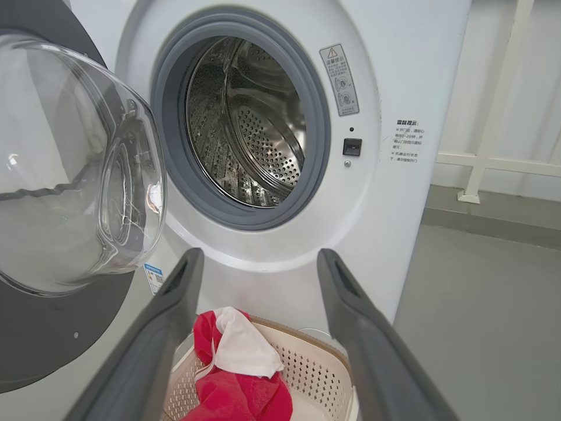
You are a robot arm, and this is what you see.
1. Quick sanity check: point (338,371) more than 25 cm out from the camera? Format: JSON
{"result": true}
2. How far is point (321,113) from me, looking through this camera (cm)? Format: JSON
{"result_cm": 38.1}
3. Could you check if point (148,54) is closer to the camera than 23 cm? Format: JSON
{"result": false}
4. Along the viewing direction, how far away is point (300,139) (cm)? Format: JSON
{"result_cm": 74.5}
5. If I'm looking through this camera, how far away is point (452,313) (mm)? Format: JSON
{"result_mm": 755}
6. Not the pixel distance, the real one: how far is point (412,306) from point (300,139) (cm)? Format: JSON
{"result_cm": 51.8}
